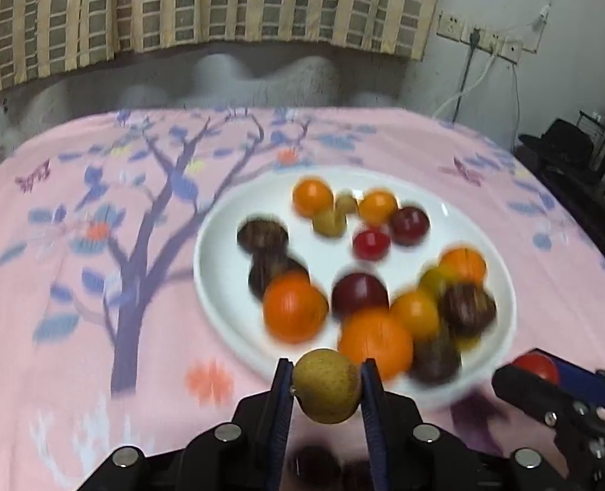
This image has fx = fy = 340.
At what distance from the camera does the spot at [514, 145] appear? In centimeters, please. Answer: About 108.0 cm.
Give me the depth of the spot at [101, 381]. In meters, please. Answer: About 0.184 m.
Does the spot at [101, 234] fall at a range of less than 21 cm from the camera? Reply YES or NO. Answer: NO.
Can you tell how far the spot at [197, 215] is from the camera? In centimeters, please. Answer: About 32.4 cm.
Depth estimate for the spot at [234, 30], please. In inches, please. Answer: About 28.8 in.
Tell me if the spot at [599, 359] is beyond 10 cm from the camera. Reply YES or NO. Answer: YES.
